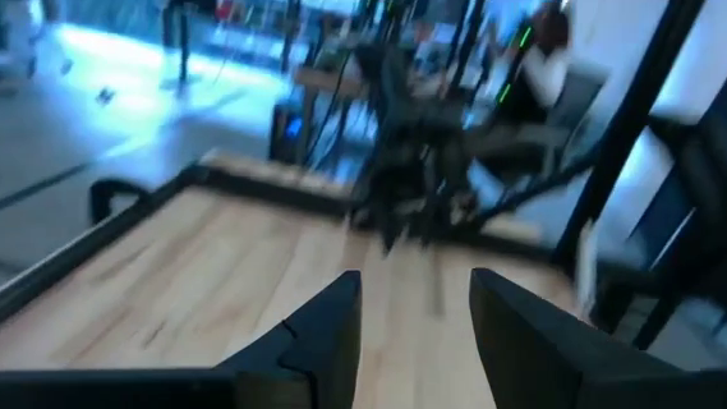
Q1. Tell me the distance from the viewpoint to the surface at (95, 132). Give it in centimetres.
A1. I'd say 297.5 centimetres.

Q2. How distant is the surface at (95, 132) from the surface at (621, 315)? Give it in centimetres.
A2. 332.8 centimetres or so.

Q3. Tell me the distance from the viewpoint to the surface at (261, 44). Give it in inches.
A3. It's roughly 173.6 inches from the lens.

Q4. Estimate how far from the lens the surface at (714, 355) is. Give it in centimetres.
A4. Roughly 197.2 centimetres from the viewpoint.

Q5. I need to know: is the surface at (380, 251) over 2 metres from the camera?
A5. no

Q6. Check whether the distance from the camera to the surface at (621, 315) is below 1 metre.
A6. yes

